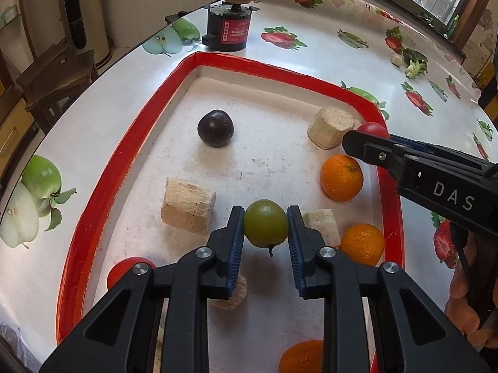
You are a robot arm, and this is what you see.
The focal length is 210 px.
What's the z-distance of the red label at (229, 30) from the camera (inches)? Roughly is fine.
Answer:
The depth is 9 inches.
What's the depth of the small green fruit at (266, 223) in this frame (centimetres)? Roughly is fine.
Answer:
It's roughly 11 centimetres from the lens.
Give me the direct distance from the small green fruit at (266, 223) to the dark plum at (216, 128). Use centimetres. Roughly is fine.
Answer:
~8 centimetres
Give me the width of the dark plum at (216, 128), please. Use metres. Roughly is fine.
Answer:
0.03 metres or so.
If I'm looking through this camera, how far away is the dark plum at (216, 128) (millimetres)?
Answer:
The depth is 153 millimetres.
